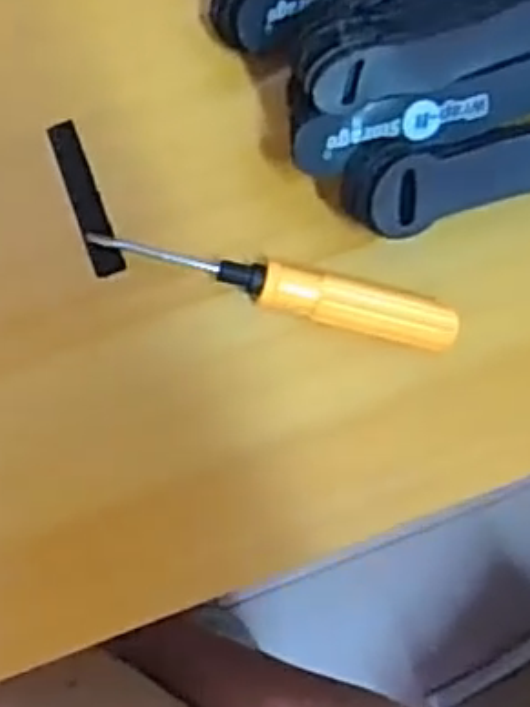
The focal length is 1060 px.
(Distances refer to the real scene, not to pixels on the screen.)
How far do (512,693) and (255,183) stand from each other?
60.2cm

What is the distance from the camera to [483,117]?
36.0cm

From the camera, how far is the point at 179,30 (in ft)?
1.232

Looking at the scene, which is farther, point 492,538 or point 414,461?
point 492,538

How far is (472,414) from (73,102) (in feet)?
0.568

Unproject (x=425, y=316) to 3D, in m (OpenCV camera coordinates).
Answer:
(0.054, -0.012, 0.364)

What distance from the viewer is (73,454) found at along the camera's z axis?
34.9cm

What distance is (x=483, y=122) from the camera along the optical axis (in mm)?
360

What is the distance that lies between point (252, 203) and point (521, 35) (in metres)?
0.101

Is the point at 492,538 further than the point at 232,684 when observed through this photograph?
Yes

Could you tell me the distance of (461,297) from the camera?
14.71 inches

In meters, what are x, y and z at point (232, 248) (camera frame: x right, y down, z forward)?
(-0.011, -0.035, 0.364)

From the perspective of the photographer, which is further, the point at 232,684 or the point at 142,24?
the point at 232,684

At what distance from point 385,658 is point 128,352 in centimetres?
58.8

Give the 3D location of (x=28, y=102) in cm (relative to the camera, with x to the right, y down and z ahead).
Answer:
(-8.0, -8.4, 36.0)

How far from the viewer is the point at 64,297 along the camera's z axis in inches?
13.91

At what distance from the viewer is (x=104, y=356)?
1.157 feet

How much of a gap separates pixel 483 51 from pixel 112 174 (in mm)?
127

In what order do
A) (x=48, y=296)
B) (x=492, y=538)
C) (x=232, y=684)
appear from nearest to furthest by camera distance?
(x=48, y=296)
(x=232, y=684)
(x=492, y=538)

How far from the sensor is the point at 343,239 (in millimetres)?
370

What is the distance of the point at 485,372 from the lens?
37.3 cm

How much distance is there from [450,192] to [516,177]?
2.8 cm

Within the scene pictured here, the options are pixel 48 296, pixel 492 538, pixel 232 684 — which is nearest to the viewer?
pixel 48 296
